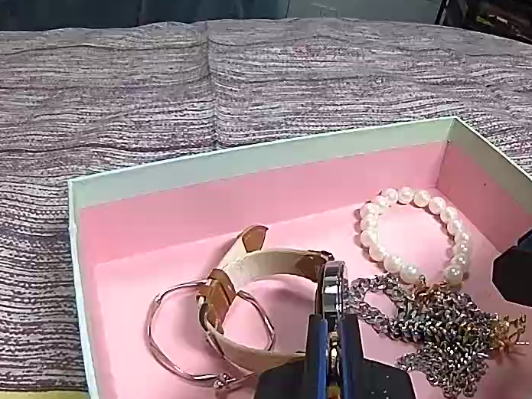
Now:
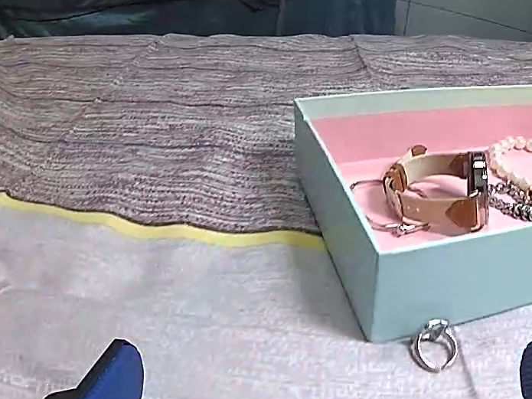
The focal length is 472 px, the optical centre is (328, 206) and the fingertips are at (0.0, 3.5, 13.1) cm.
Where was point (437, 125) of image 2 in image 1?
[285, 188]
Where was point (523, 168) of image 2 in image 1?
[408, 239]
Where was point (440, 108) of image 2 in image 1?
[288, 165]
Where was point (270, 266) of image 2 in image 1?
out of view
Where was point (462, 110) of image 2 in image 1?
[321, 164]
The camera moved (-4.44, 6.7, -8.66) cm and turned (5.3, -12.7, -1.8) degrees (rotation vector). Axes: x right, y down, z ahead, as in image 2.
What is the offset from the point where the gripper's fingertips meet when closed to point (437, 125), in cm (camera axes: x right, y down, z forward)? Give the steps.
In image 1: (285, 188)
Lens distortion: small
Without the rotation = (285, 188) rotated by (-5.3, 12.7, 1.8) degrees = (390, 232)
Disparity in y = 232 − 125 = 107 px
Pixels from centre = 232 − 206 = 26 px
Depth = (focal length × move down − pixels from centre × move ahead) / disparity = (472 × 6.7 − 26 × (-8.66)) / 107 = (3162.4 − (-225.16)) / 107 = 3387.56 / 107 = 31.7 cm
Right of the camera ≈ 7.5 cm
Down from the camera ≈ -5.6 cm
From the fingertips = (right, down, depth) − fingertips = (7.5, -5.6, 31.7) − (0.0, 3.5, 13.1) = (7.5, -9.1, 18.6) cm
If I closed now, would that point be between the fingertips? no
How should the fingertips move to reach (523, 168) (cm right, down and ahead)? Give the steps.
In image 1: (408, 239)
Lens distortion: significant, but it mostly cancels in the depth
Without the rotation = (408, 239) rotated by (-5.3, 12.7, 1.8) degrees = (522, 292)
Disparity in y = 292 − 168 = 124 px
Pixels from centre = 292 − 206 = 86 px
Depth = (focal length × move down − pixels from centre × move ahead) / disparity = (472 × 6.7 − 86 × (-8.66)) / 124 = (3162.4 − (-744.76)) / 124 = 3907.16 / 124 = 31.5 cm
Right of the camera ≈ 13.9 cm
Down from the camera ≈ -2.6 cm
From the fingertips = (right, down, depth) − fingertips = (13.9, -2.6, 31.5) − (0.0, 3.5, 13.1) = (13.9, -6.1, 18.4) cm
If I closed now, would that point be between the fingertips? no
